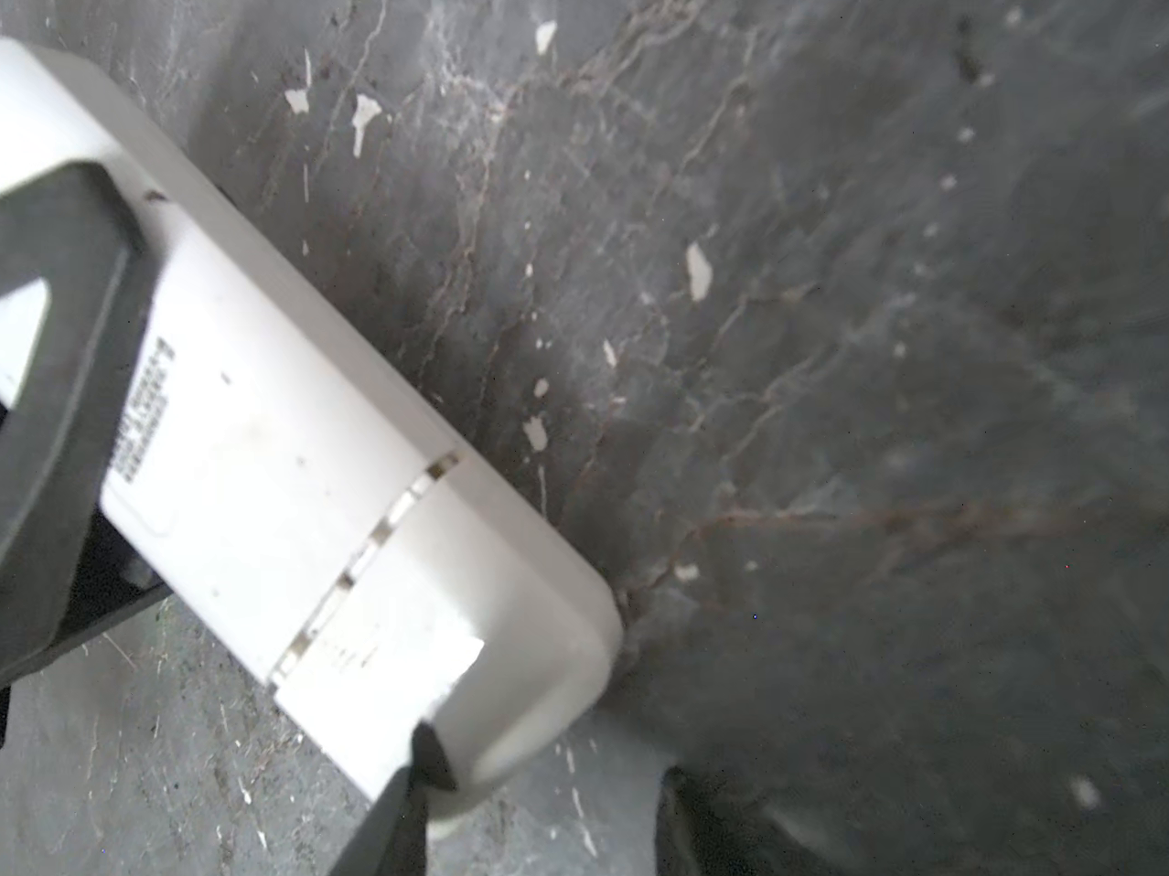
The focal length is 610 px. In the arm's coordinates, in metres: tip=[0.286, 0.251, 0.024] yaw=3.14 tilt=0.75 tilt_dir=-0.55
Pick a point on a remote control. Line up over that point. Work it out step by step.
Remote control: at (276, 428)
Going straight down, the gripper lands at: (590, 752)
Gap right in the image ≈ -0.027 m
Gap up in the image ≈ 0.054 m
Image right, in the arm's axes = (cos(yaw), sin(yaw)) = (cos(3.14), sin(3.14)) = (-1.000, 0.002)
Image up, in the arm's axes = (-sin(yaw), cos(yaw)) = (-0.002, -1.000)
Move = gap right × image right + gap up × image up = -0.027 × (-1.000, 0.002) + 0.054 × (-0.002, -1.000) = (0.027, -0.054) m
Target = tip + move = (0.286, 0.251) + (0.027, -0.054) = (0.313, 0.197) m
Distance to move = √(0.027² + (-0.054)²) = 0.060 m
Lined up before the move (within 0.02 m)? 0.060 ≥ 0.02, so no
